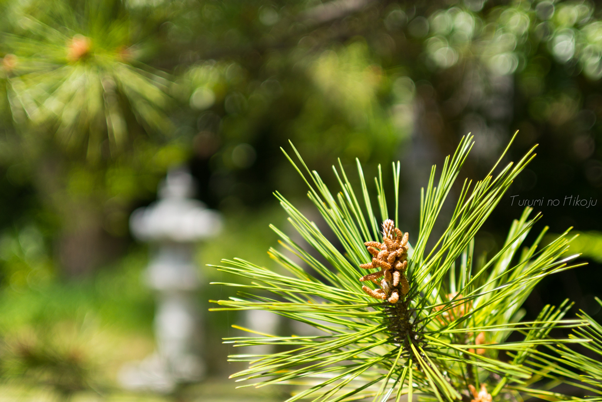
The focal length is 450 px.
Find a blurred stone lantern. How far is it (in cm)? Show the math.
Location: (173, 283)
Edge pixels: (166, 390), (179, 170)
Span in the image = sqrt((179 - 166)^2 + (390 - 170)^2) = 220 px
Physical span ≈ 148.0 cm
Distance from the camera = focal length * physical span / span in the image = 450 * 148.0 / 220 = 302.7 cm
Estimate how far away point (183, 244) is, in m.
3.10
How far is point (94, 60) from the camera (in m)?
1.07
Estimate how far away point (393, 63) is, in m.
1.76
